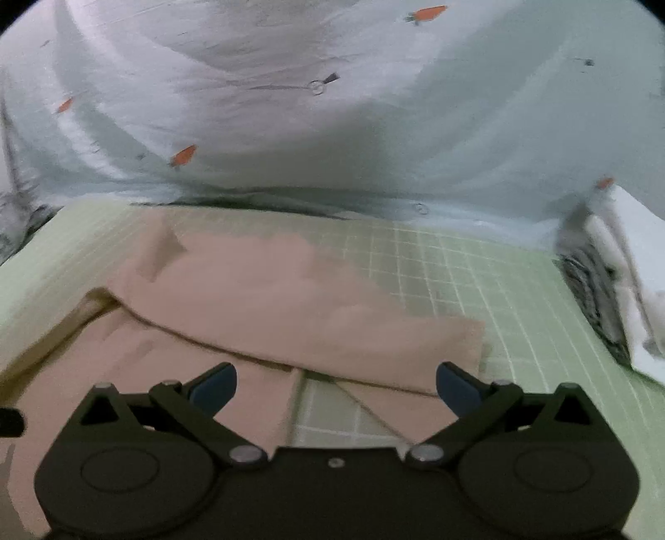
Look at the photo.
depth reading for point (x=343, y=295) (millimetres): 354
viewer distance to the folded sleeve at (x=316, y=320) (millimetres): 316
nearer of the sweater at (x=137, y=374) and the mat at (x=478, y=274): sweater
